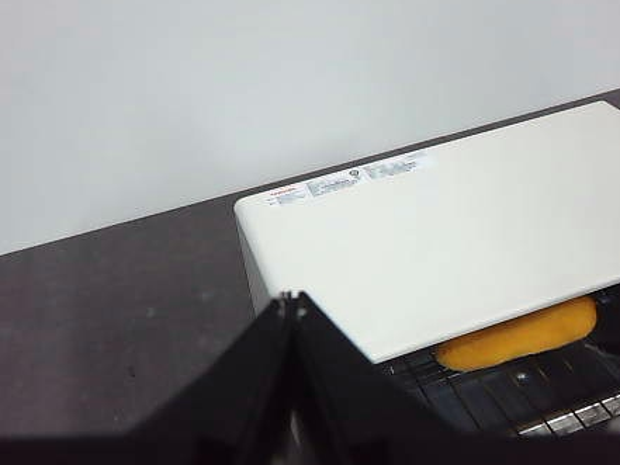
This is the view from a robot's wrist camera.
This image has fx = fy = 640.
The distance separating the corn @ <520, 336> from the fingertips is 32.5 centimetres.
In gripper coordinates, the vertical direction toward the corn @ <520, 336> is down.
